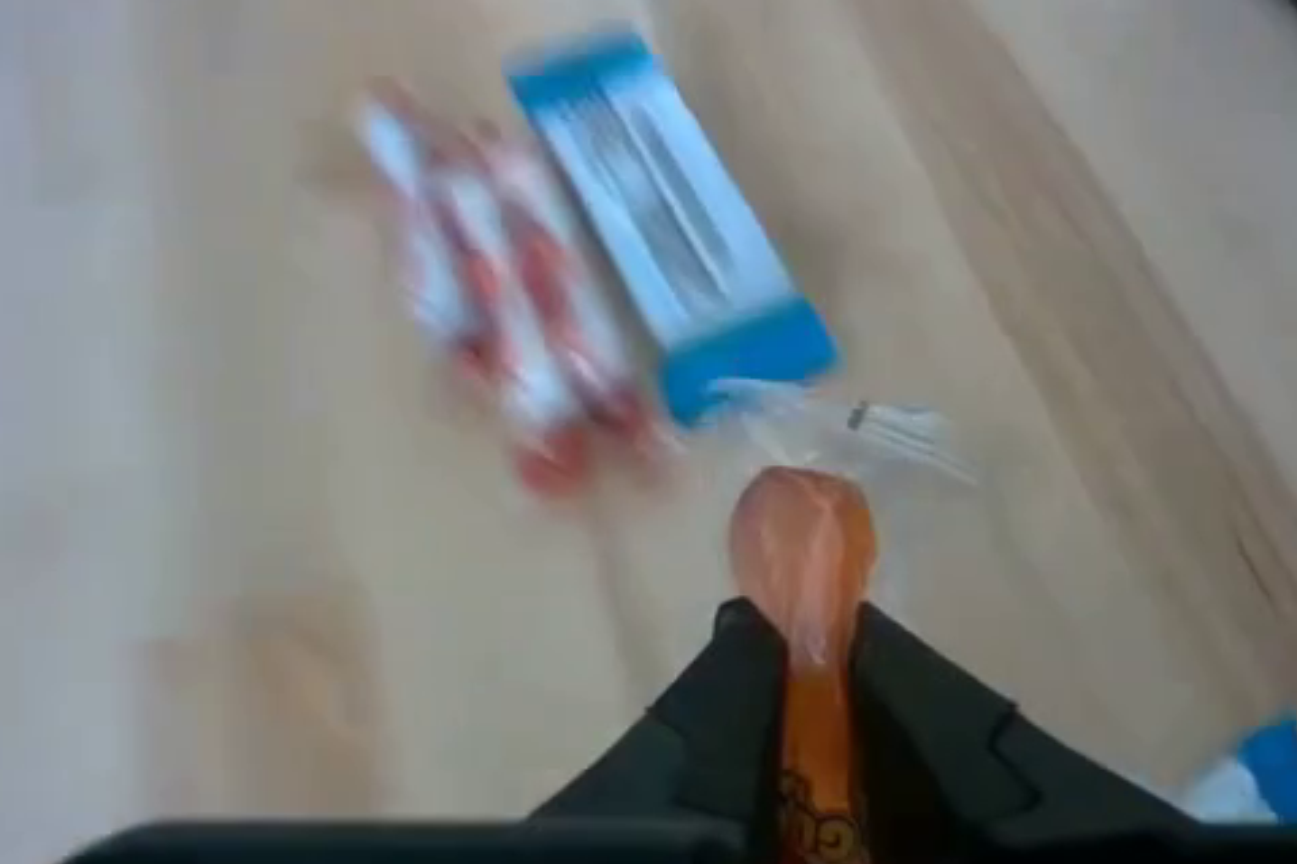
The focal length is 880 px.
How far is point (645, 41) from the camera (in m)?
0.211
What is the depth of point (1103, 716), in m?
0.145
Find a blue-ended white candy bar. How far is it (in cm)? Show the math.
Location: (732, 323)
Opposite edges: (608, 249), (735, 187)
Span in the image = √((735 − 608)² + (249 − 187)²) = 141 px
Actual span ≈ 2.9 cm
Depth = focal length × actual span ÷ span in the image = 880 × 2.9 ÷ 141 = 18.1 cm
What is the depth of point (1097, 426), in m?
0.165
